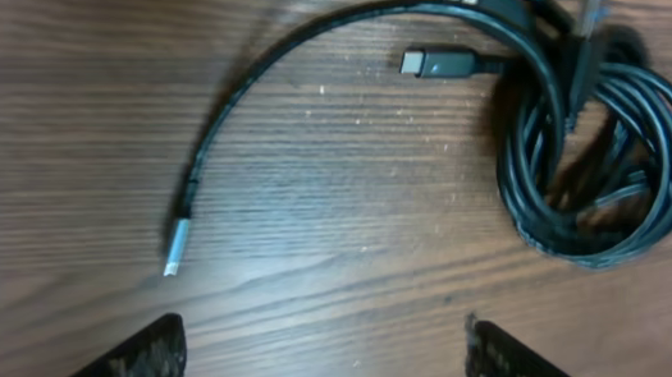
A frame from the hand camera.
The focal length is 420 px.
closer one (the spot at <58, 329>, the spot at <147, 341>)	The spot at <147, 341>.
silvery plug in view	Yes.
